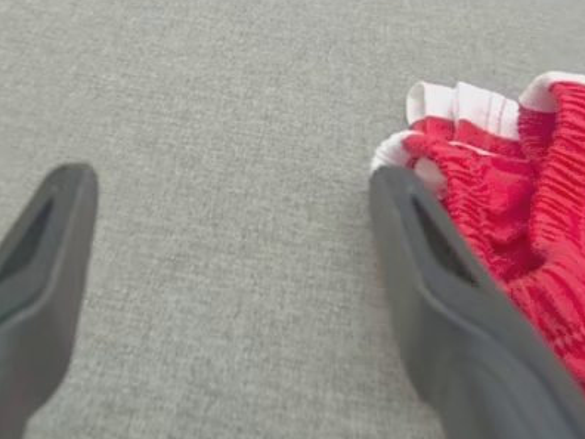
Find the real distance, not the image one, between the point at x=192, y=401 and the point at x=568, y=182. Roughly is fine. Answer: It's about 12 cm.
Check whether the point at x=99, y=129 lies at a greater depth than the point at x=568, y=182. Answer: Yes.
Which object lies further away from the lens, the point at x=440, y=340 or the point at x=152, y=330? Answer: That would be the point at x=152, y=330.
Could you check which is nearer to the camera, the point at x=192, y=401 or the point at x=170, y=155? Answer: The point at x=192, y=401 is closer.
